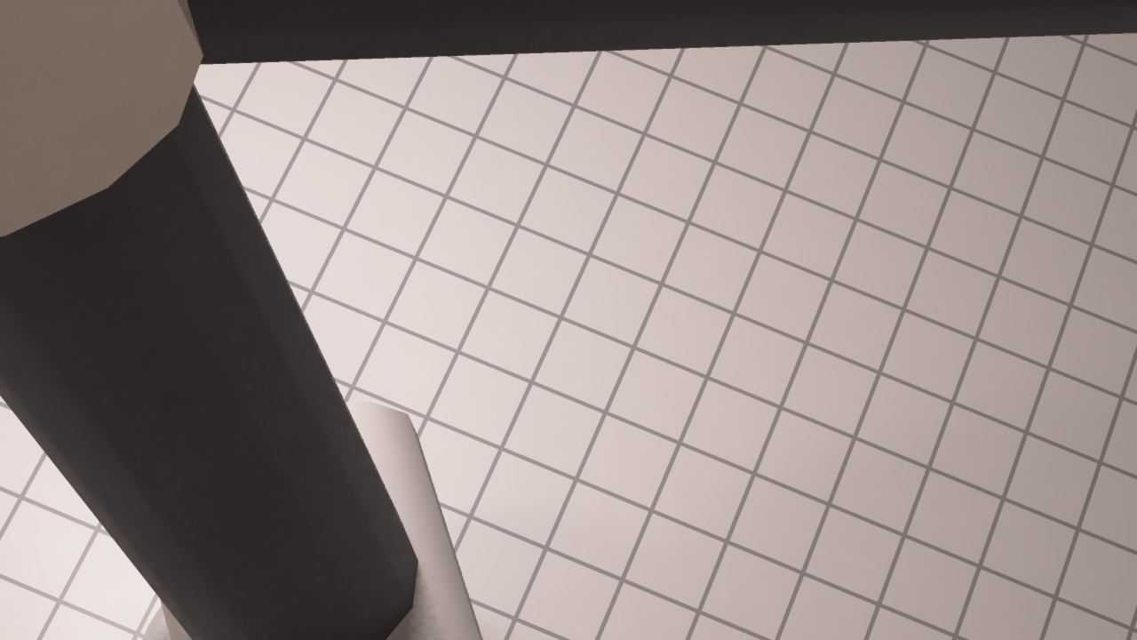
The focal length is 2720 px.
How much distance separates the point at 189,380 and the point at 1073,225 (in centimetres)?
63.6

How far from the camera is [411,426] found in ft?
3.23

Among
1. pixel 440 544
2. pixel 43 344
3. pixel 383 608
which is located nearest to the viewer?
pixel 43 344

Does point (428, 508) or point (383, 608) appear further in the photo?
point (428, 508)

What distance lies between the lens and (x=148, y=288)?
0.63 metres

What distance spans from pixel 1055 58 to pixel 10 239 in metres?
0.77

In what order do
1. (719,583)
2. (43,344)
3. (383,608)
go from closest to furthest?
(43,344) → (383,608) → (719,583)

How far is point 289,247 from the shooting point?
1.17 metres

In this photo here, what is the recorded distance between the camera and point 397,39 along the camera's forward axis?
58.1 cm

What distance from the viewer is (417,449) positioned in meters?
0.98

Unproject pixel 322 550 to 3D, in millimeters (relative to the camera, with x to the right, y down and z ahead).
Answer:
(-74, 69, 819)

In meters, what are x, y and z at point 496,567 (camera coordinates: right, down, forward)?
(-0.029, 0.102, 1.118)

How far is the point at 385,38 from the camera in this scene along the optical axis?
579mm

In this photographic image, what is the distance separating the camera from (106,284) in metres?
0.62

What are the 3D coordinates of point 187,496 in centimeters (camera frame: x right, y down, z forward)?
(-10.4, 4.8, 74.0)

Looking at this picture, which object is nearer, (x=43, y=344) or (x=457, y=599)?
(x=43, y=344)

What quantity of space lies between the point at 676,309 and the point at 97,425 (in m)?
0.52

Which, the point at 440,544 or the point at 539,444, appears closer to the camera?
the point at 440,544

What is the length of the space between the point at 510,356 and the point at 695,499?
100mm

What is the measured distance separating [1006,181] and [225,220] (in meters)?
0.64

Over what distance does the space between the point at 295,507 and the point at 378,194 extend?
0.42 metres

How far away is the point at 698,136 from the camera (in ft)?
4.02

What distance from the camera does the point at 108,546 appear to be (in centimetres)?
110.3
